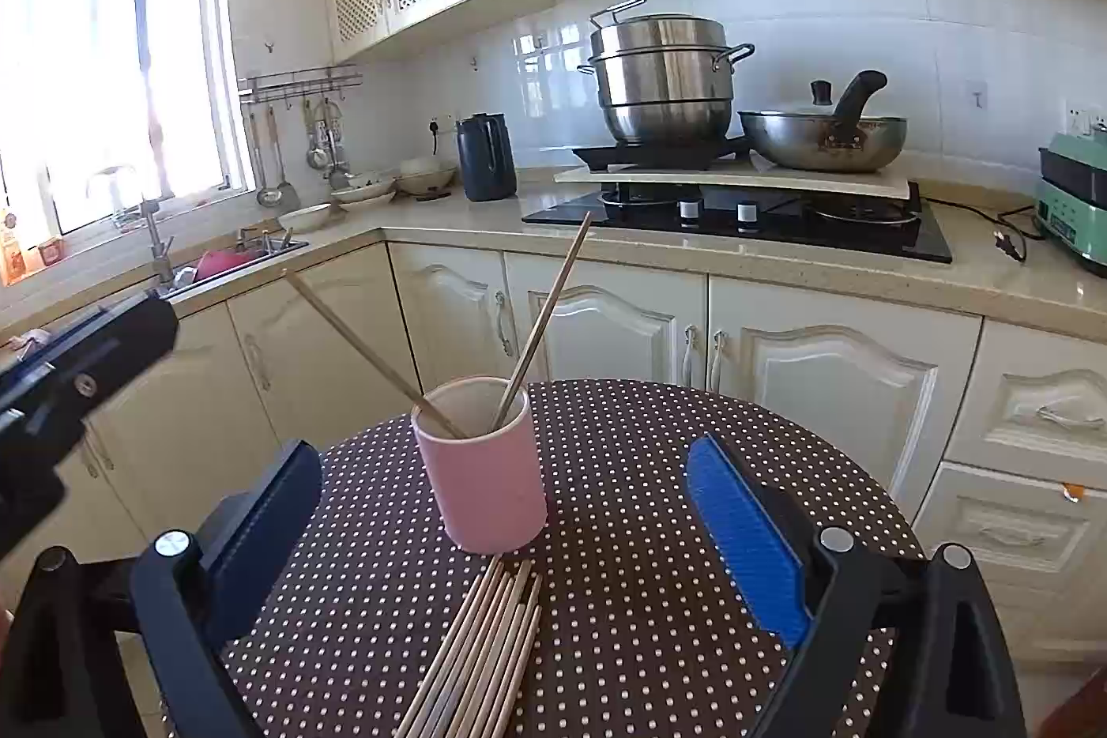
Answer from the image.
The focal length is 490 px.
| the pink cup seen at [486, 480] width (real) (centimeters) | 7.5 |
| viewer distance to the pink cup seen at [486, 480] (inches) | 11.9 |
